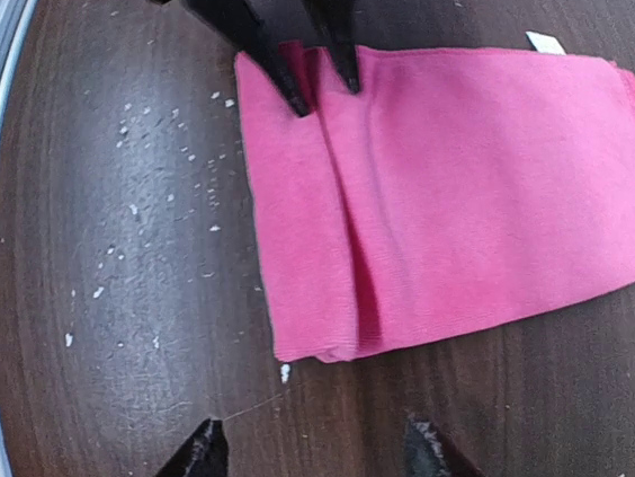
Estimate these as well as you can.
**How far is it from point (497,324) over to point (365,262), in cm? Roughly is fine.**
Around 7 cm.

**Not the pixel distance, the real one: how far is point (355,206) from point (36,470), in cm? Roughly is fine.**
Around 24 cm.

**What's the depth to point (36,470), in cm? Roughly is fine.**
Around 15 cm.

**What depth does the camera see point (521,170) at, in cm? Roughly is fine.**
Around 18 cm.

**What's the length of the vector from point (521,170) to point (25,79), in cm? Roughly is fine.**
Around 32 cm.

**How far is point (365,262) from me, looking through this camera, in cm? Roughly is fine.**
Around 16 cm.

**Of point (25,79) and point (355,206), which one is farther from the camera?**
Point (25,79).

**I'm checking: point (497,324) further than 20 cm from the camera?**
No.

